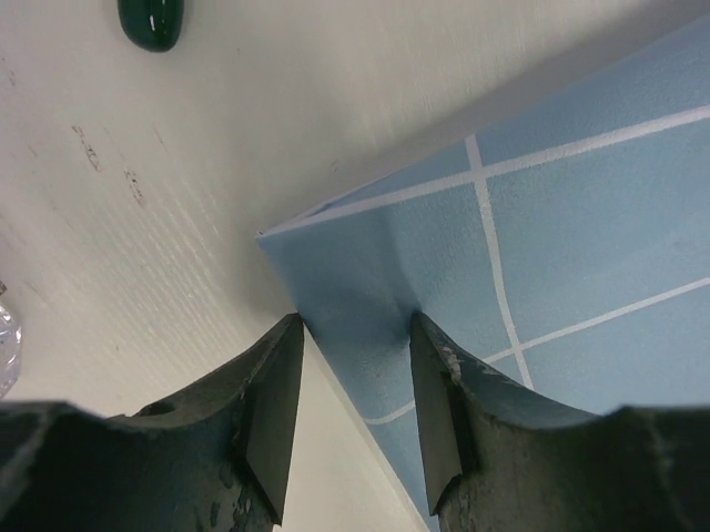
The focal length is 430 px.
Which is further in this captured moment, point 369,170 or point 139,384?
point 139,384

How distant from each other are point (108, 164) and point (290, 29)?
66mm

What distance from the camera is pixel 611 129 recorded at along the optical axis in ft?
0.410

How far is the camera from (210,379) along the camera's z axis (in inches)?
3.53

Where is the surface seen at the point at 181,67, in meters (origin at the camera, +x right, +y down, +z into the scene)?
(-0.048, -0.053, 0.115)

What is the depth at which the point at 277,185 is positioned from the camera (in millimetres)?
131

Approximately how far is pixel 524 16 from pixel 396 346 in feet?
0.354

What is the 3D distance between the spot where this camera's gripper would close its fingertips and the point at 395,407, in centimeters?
4.4

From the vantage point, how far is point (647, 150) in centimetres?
12.8

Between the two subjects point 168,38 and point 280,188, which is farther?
point 280,188

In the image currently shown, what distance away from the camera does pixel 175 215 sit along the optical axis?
13.4 cm

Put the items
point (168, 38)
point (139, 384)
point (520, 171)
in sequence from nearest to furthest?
point (168, 38), point (520, 171), point (139, 384)

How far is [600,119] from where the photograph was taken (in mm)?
124

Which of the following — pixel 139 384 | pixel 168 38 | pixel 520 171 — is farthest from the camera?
pixel 139 384

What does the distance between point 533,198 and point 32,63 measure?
0.145 m

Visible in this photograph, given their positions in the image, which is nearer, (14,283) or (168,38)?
(168,38)

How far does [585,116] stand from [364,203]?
0.223ft

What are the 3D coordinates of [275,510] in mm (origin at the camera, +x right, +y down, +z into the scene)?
(-19, 55, 96)

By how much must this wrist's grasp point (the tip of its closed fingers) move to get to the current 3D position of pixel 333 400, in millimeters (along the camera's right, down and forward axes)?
(-9, 35, 22)

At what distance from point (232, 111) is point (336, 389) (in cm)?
10.7

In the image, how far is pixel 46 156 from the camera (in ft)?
0.406

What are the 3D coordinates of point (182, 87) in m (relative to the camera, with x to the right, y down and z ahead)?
(-0.049, -0.049, 0.117)

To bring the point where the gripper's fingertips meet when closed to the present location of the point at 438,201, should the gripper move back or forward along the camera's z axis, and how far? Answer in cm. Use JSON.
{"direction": "back", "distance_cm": 1.8}

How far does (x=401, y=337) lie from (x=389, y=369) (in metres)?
0.015

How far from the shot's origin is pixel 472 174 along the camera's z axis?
0.128 m

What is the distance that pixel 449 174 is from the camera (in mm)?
127

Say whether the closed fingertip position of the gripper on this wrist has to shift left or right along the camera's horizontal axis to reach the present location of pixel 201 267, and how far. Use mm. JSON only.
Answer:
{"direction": "left", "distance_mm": 50}
